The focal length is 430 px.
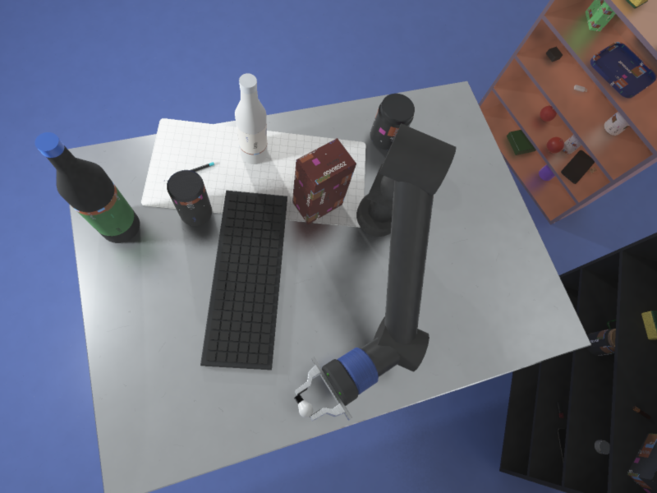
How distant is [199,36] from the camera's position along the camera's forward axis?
2.02m

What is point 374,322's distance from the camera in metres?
0.86

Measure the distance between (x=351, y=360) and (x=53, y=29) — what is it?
2128mm

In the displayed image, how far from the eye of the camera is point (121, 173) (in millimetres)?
907

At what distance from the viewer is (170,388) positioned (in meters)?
0.78

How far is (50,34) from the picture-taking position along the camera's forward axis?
6.328 feet

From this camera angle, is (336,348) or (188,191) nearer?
(188,191)

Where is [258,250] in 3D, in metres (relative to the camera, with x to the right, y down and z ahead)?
(-0.141, 0.007, 0.867)

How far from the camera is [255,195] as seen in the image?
910mm

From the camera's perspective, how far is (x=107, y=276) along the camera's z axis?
83.3cm

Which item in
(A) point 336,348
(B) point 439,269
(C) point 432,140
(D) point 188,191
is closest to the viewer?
(C) point 432,140

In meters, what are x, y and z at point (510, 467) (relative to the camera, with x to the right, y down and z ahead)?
(0.648, 0.786, 1.535)

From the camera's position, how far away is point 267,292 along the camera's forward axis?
0.84 metres

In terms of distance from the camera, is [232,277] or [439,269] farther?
[439,269]

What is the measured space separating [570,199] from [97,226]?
1.92 metres

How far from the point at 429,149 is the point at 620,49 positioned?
142.7 cm

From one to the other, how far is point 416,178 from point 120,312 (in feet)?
1.99

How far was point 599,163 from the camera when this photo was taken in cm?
156.6

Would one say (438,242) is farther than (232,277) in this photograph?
Yes

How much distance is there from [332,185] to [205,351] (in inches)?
15.15

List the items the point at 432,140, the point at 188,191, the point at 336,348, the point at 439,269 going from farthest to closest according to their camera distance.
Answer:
the point at 439,269
the point at 336,348
the point at 188,191
the point at 432,140

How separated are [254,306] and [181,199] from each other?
24.0cm

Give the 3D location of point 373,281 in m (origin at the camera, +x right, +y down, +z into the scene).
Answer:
(0.093, 0.072, 0.893)
